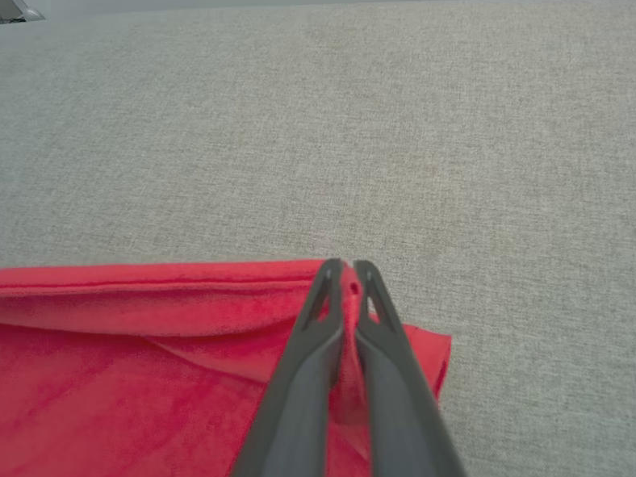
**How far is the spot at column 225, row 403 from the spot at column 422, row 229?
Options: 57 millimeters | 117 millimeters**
117 millimeters

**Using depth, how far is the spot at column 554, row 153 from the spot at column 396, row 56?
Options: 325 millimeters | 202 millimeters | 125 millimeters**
125 millimeters

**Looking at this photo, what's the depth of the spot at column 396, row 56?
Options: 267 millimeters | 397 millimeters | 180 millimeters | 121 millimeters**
267 millimeters

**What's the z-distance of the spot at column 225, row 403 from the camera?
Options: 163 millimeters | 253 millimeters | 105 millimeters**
163 millimeters

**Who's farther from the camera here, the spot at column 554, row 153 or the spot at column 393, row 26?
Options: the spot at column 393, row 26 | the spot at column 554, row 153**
the spot at column 393, row 26

